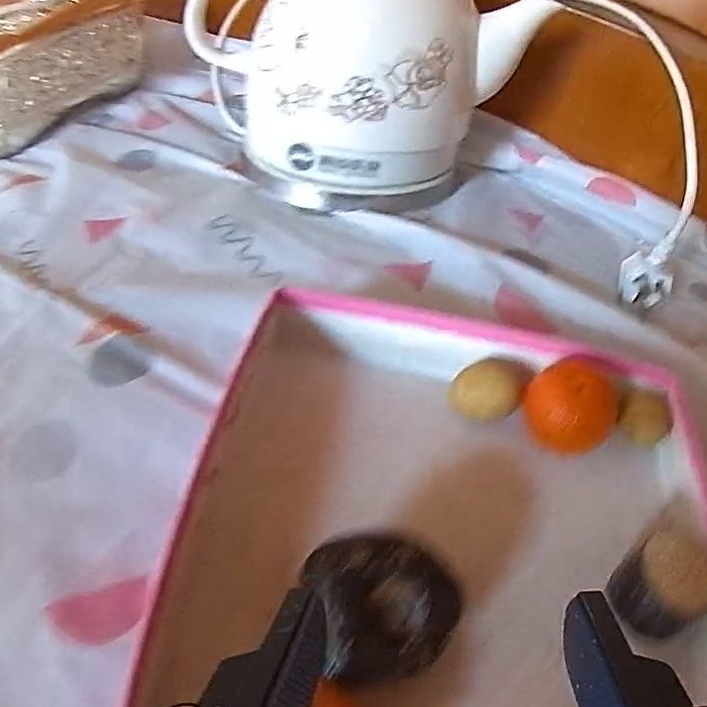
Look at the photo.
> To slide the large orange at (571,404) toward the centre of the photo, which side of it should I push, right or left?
right
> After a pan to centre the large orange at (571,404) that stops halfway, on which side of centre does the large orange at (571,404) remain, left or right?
right
